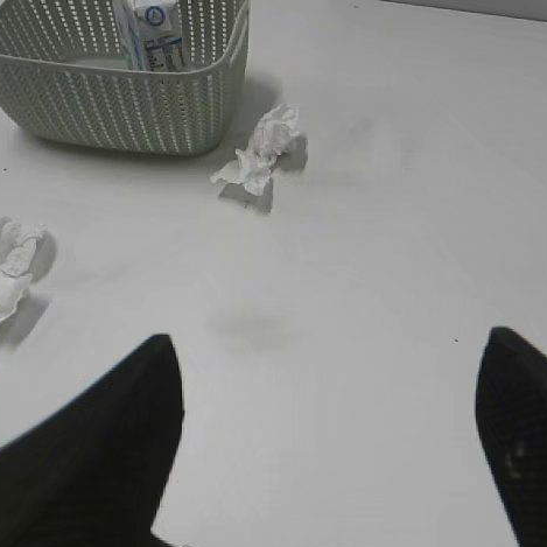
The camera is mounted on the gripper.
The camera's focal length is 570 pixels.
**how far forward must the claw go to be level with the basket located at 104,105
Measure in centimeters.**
33.0 cm

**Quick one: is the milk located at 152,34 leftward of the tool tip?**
yes

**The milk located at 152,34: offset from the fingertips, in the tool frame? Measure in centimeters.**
left: 13.3 cm, up: 4.7 cm, forward: 38.1 cm

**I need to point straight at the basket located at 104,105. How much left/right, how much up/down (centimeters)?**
left: 16.0 cm, up: 0.2 cm

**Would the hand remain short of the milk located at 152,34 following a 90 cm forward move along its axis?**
no

